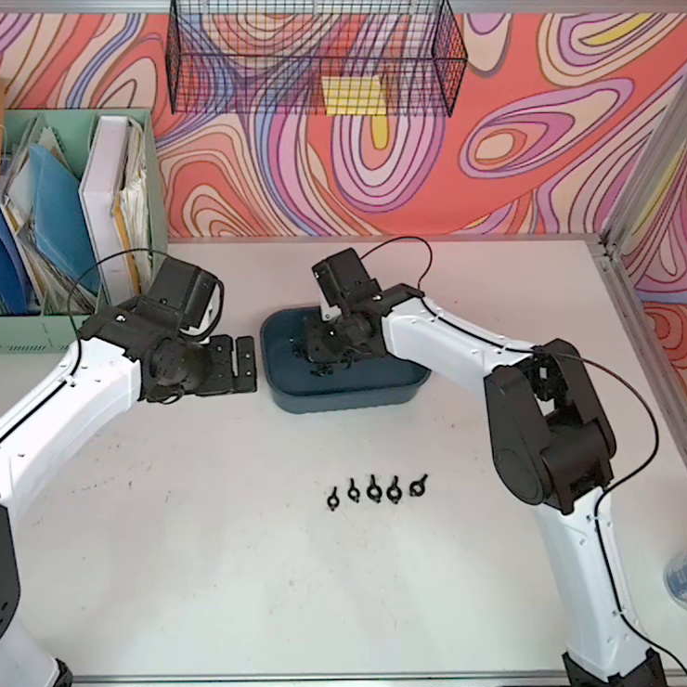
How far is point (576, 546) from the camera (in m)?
0.617
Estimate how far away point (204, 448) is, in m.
0.979
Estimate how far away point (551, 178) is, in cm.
117.8
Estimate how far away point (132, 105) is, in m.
1.058
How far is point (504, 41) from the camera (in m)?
0.991
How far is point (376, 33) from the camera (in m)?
0.992
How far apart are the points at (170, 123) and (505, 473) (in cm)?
74.1
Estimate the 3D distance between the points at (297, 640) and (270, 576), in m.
0.079
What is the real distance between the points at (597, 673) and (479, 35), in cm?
81.2
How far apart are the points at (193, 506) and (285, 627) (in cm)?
19.4
